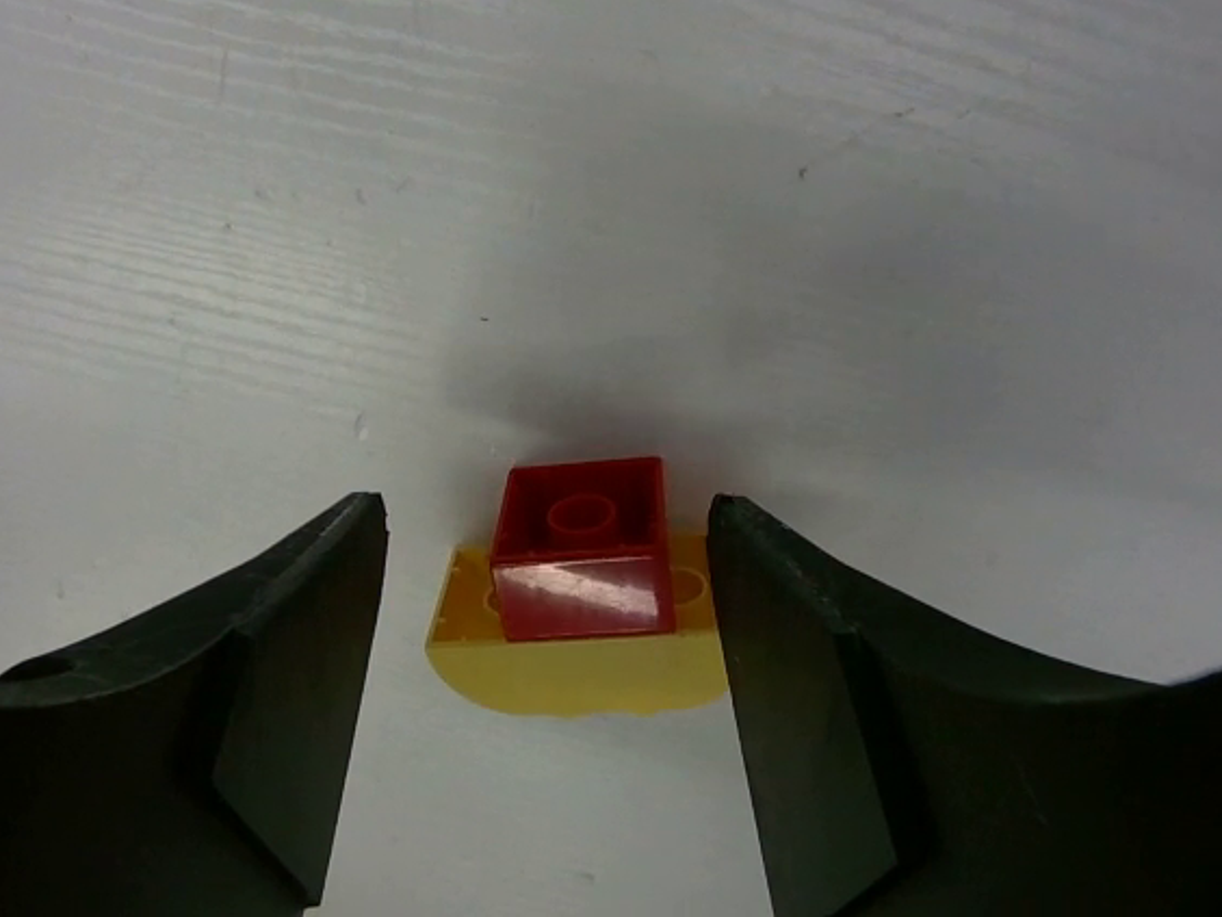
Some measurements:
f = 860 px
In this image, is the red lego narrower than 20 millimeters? No.
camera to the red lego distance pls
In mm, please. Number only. 152
